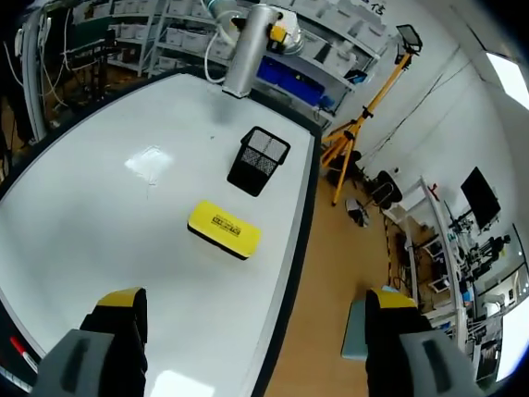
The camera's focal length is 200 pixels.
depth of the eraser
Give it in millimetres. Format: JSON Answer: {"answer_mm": 285}
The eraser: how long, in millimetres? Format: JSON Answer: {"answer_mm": 110}
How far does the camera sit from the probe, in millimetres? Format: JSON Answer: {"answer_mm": 258}
